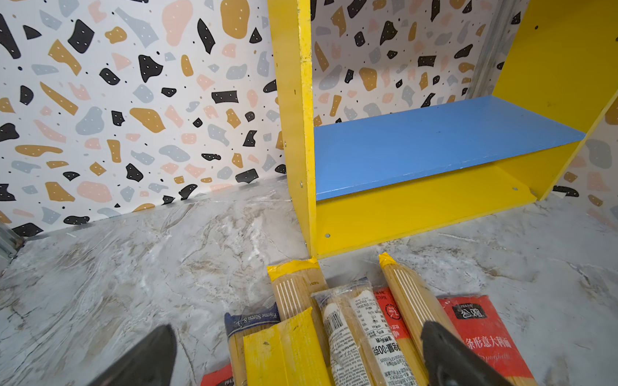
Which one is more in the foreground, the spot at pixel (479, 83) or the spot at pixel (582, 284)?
The spot at pixel (582, 284)
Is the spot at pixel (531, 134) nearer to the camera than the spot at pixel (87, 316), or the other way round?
The spot at pixel (87, 316)
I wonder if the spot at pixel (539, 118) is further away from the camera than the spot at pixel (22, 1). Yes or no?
Yes
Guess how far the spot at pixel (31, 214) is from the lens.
Roughly 20.0 inches
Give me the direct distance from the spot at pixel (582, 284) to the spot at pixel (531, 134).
Roughly 9.4 inches
